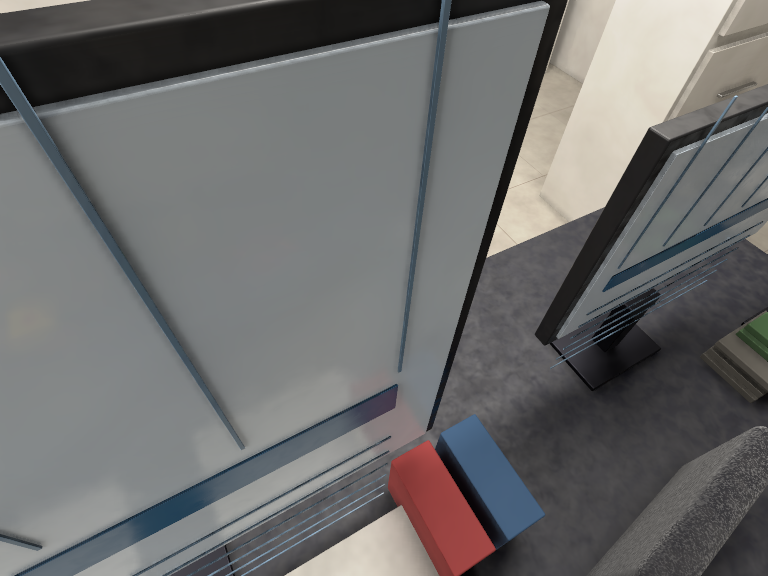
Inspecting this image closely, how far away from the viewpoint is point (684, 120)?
25.39 inches

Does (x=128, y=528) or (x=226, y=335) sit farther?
(x=128, y=528)

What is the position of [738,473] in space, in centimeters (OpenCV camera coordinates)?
(72.4, 37.9, 91.7)

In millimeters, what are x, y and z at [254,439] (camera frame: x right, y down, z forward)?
(-151, 176, 522)

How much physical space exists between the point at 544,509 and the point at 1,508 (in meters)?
1.12

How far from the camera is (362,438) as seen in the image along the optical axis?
714 mm

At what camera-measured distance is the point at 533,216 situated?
114.33 inches

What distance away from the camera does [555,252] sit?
169.4 centimetres

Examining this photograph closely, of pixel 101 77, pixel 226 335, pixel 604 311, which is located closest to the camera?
pixel 101 77

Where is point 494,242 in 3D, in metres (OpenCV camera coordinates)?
(0.677, -0.279, 2.748)

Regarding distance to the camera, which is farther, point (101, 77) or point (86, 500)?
point (86, 500)

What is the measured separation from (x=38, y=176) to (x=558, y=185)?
2.98m

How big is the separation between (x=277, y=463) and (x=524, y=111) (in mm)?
514

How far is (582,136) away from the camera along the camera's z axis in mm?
2547

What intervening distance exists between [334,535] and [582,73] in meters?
4.23

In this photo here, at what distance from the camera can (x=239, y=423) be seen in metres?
0.48

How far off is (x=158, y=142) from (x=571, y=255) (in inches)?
65.98

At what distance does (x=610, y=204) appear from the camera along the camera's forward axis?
73.7 cm

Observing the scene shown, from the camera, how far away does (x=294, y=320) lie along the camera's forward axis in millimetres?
393

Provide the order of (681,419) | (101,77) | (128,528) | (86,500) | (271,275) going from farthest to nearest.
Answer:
(681,419) → (128,528) → (86,500) → (271,275) → (101,77)

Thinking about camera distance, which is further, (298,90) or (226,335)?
(226,335)

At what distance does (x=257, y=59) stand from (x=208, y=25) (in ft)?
0.09

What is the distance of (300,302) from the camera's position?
378mm
